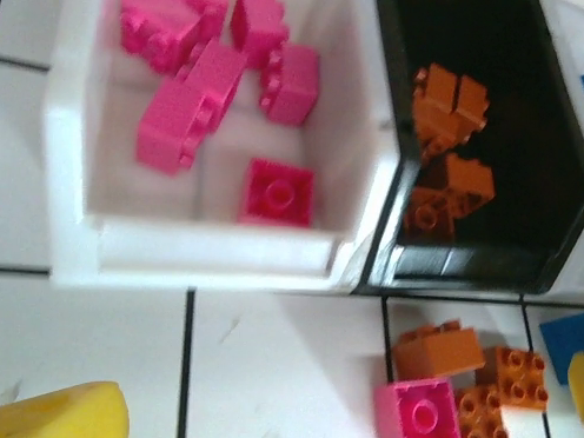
> Should a gripper that must stay clear of the hot pink brick near (292,73) avoid moving right from the hot pink lego near (415,412), as seen by the camera?
no
> Compared with panning left, does panning the camera right carry less or more chance of the hot pink lego near (415,412) blocking the middle of the view?
more
> A caption banner slides in from one edge of the photo. From which edge, bottom or top, must it come to cover the hot pink brick near (292,73) before the hot pink lego near (415,412)?
top
> With x counting up from the image's left edge, would assigning the orange brick near (430,351)'s x to the hot pink brick near (292,73) by mistake give an x that is too large or too small?
too large
